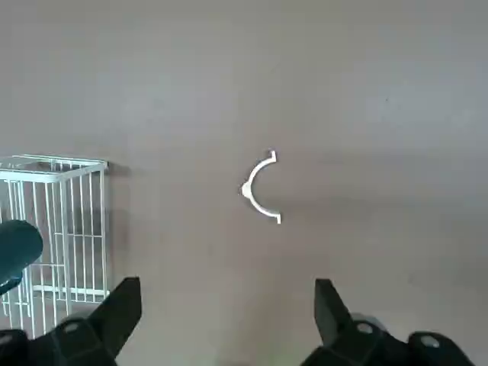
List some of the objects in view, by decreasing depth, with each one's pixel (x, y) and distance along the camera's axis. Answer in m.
1. white wire basket: [66, 230]; 0.623 m
2. white curved plastic handle: [246, 189]; 0.615 m

